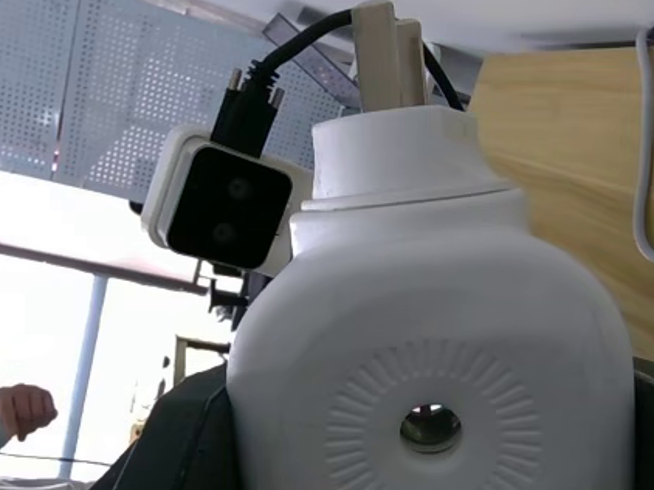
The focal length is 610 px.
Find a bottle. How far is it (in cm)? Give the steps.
Position in the image: (431, 368)
Endpoints: (229, 378), (629, 347)
Apparent size = √((629 - 229)² + (378 - 347)²) = 401 px
Actual size ≈ 5.5 cm
Depth = focal length · actual size / apparent size = 610 · 5.5 / 401 = 8.4 cm
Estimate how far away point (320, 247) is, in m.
0.09
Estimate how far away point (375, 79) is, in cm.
9.0
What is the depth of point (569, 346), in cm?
8.0
